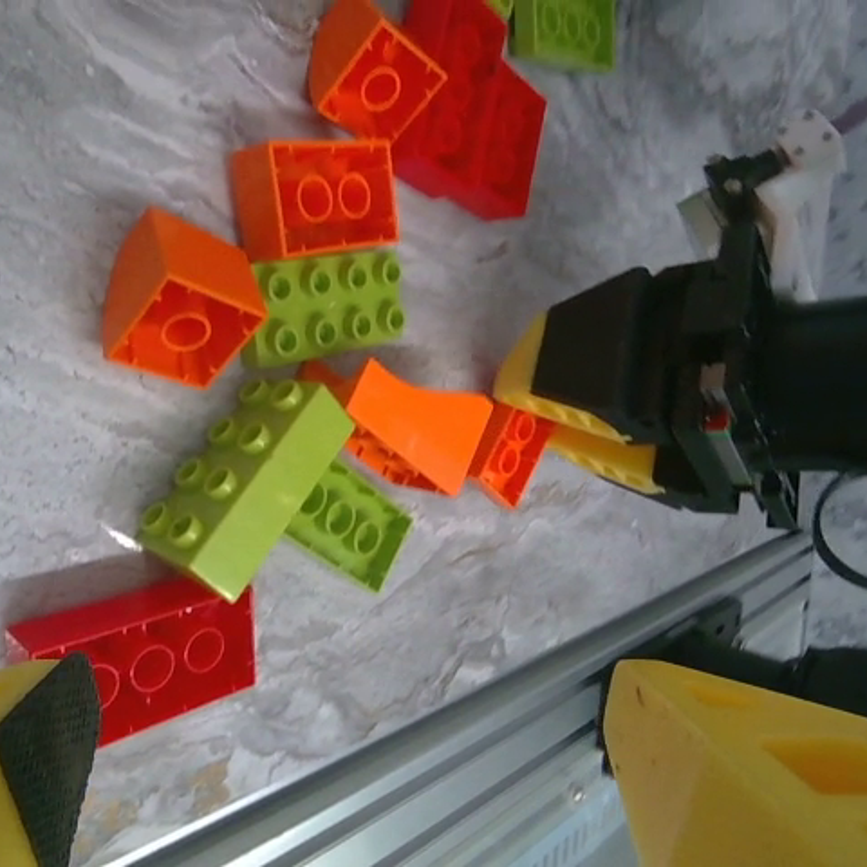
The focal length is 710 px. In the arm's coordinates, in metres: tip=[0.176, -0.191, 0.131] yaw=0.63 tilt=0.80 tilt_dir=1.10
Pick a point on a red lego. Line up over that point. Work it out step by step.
Red lego: pixel (138, 660)
Spot straight below the gripper: (26, 533)
Error right in the image ≈ 0.020 m
Error up in the image ≈ -0.034 m
Image right, in the arm's axes = (cos(yaw), sin(yaw)) = (cos(0.63), sin(0.63)) = (0.808, 0.589)
Image up, in the arm's axes = (-sin(yaw), cos(yaw)) = (-0.589, 0.808)
Move = error right · image right + error up · image up = 0.020 · (0.808, 0.589) + (-0.034) · (-0.589, 0.808) = (0.036, -0.016) m
Target = tip + move = (0.176, -0.191) + (0.036, -0.016) = (0.212, -0.207) m
Length of the move = √(0.036² + (-0.016)²) = 0.039 m
Lined up before the move (within 0.02 m)? 0.039 ≥ 0.02, so no
